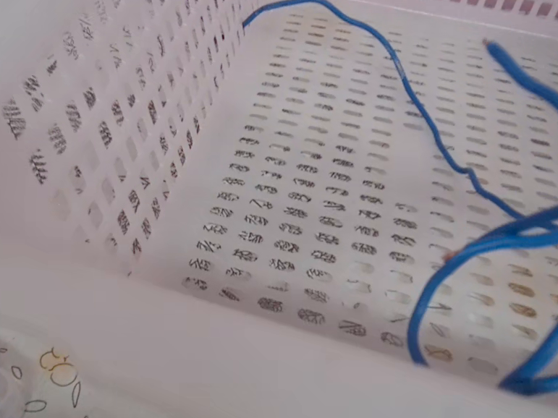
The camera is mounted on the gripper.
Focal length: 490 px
The camera is separated from pixel [435, 130] by 26.6 cm.
The camera is separated from pixel [386, 9] by 34.8 cm.
The camera is separated from pixel [247, 231] by 21.1 cm.
The camera is separated from pixel [168, 133] by 20.3 cm.
The camera is separated from pixel [341, 177] by 24.2 cm.
The camera is separated from pixel [43, 110] by 12.6 cm.
From where the picture was taken, pixel [44, 160] is about 12.7 cm away.
The 3D distance between pixel [386, 9] and pixel [44, 160] comes to 27.9 cm.
